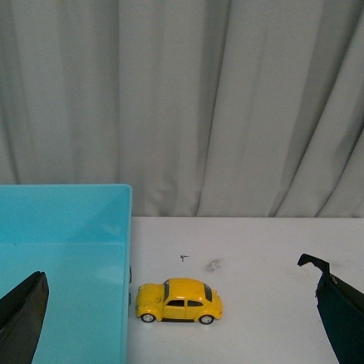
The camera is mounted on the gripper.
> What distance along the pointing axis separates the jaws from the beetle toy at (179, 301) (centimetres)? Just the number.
19.7
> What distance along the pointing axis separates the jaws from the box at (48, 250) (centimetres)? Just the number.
32.5
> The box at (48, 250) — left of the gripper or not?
Yes.
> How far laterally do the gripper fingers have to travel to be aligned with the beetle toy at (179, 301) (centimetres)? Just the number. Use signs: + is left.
-3.0
